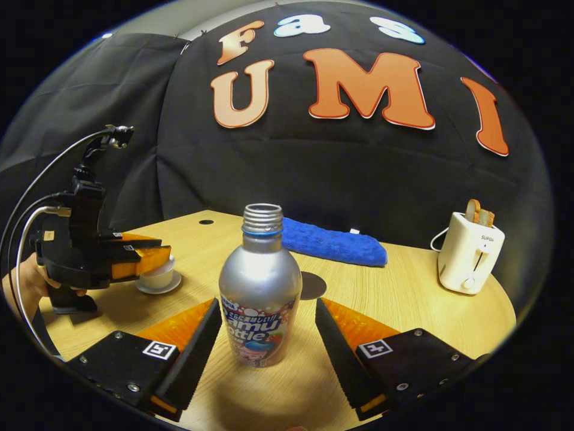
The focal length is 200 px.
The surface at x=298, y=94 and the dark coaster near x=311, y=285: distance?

563 mm

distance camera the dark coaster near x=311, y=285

333 mm

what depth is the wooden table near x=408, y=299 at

269 mm

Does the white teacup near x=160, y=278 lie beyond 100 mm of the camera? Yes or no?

yes

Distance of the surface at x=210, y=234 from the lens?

543 mm

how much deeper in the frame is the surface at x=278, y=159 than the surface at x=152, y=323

390 mm

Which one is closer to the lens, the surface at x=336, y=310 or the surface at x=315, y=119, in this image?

the surface at x=336, y=310

